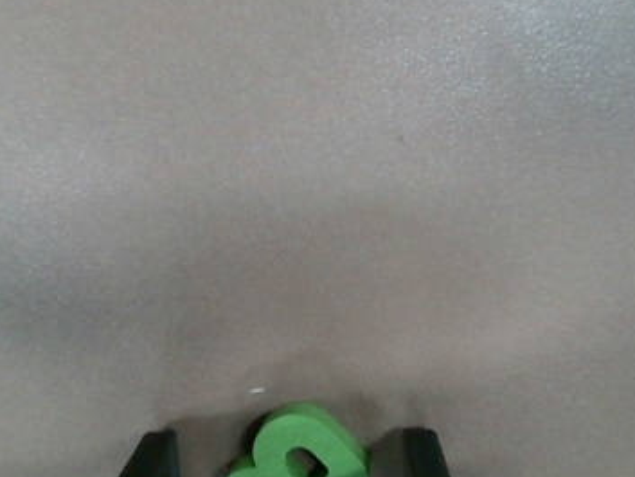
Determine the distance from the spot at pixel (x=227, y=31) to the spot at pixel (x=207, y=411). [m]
0.08 m or so.
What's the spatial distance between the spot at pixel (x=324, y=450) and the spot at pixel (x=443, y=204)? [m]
~0.06 m
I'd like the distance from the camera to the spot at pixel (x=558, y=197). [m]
0.15 m.
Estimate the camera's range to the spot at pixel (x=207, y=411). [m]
Around 0.16 m.
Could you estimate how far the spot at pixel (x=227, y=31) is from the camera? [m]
0.15 m from the camera.
